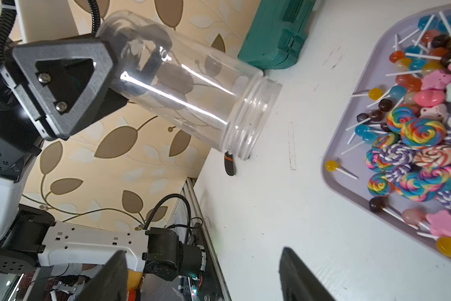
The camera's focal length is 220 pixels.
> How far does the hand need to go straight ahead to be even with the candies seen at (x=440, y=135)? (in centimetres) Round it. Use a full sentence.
Measured along the approach axis, the fingertips are short of the candies seen at (x=440, y=135) by 12 cm.
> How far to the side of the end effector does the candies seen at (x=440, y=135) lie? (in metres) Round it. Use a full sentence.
The left/right gap between the gripper fingers and the candies seen at (x=440, y=135) measures 0.22 m to the right.
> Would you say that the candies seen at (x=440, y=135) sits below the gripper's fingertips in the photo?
No.
